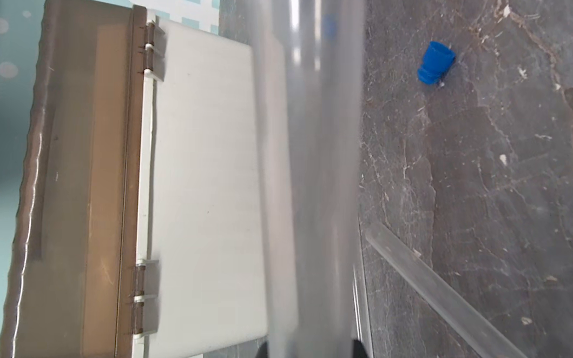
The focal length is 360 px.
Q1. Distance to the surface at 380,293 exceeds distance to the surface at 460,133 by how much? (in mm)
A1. 50

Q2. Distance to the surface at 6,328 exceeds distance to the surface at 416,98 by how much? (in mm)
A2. 53

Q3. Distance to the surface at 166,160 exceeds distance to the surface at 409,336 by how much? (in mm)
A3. 118

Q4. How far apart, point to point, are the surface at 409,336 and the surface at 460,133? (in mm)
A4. 120

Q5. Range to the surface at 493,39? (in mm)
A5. 180

